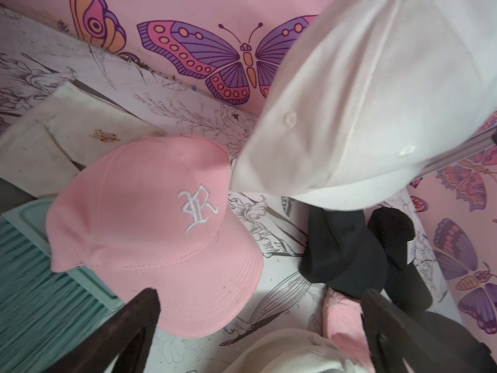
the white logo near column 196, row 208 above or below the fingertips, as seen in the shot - above
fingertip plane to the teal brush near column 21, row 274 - 0.06 m
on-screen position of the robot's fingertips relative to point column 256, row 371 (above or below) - above
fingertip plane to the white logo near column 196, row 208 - 0.12 m
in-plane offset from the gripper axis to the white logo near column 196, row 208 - 0.07 m left; 0.03 m down
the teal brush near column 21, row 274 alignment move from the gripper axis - 0.20 m left; 0.05 m down
